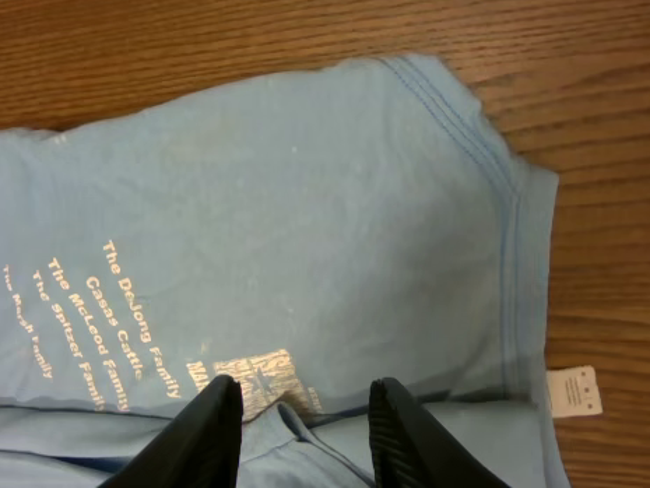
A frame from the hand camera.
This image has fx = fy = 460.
Input: To centre the small white paper tag seen at (576, 402) in the next shot, should the wrist yaw left or right?
Output: Right.
Input: If this image is rotated 90 degrees counterclockwise, would the small white paper tag seen at (576, 402) end up above or below the gripper?
Output: Above.
